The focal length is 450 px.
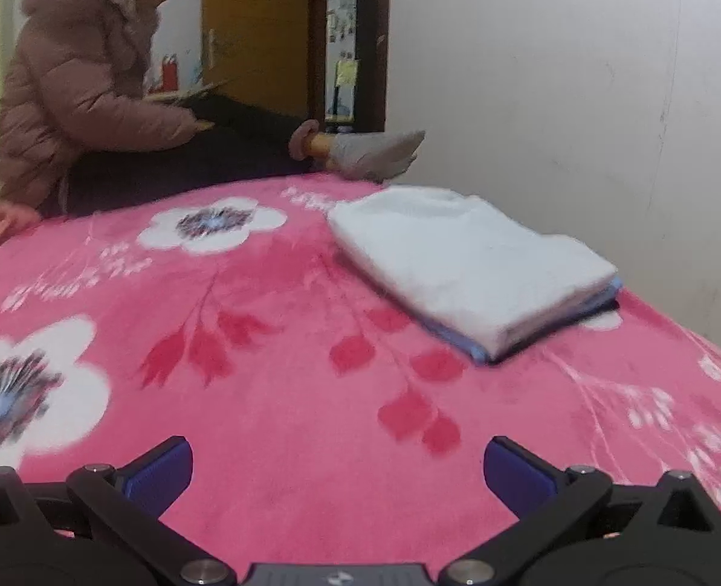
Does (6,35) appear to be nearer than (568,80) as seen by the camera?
No

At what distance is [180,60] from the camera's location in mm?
1844

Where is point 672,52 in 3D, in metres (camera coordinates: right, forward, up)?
(0.820, 0.847, 0.655)

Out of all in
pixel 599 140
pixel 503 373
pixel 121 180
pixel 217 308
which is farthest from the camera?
pixel 599 140

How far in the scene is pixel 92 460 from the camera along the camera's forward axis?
261 millimetres

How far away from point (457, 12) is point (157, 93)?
1.351 metres

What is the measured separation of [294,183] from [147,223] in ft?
1.077

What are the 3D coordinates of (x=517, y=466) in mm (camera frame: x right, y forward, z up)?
(47, 119, -50)

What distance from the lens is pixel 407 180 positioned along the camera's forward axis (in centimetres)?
192.7

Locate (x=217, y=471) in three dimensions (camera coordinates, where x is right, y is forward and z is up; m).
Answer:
(-0.092, 0.266, -0.115)

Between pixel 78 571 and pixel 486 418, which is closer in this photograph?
pixel 78 571

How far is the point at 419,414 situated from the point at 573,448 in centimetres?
12.0

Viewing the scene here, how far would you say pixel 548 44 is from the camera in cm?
116.4

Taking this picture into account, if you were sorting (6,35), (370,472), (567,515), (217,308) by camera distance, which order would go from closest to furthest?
(567,515) → (370,472) → (217,308) → (6,35)

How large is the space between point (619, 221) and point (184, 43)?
1988 millimetres

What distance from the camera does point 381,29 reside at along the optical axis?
178.7cm

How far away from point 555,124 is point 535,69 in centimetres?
19.2

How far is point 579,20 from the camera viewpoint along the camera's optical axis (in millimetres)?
1046

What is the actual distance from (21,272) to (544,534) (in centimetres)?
68.9

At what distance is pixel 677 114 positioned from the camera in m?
0.901

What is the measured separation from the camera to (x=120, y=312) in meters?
0.433

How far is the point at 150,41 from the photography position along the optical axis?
32.15 inches
